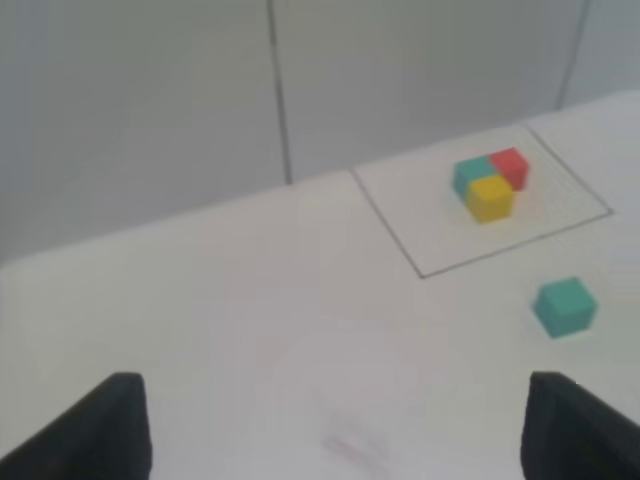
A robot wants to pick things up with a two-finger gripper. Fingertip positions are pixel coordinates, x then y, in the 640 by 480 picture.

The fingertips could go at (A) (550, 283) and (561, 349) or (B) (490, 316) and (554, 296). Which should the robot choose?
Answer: A

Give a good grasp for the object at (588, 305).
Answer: [[531, 291], [589, 343]]

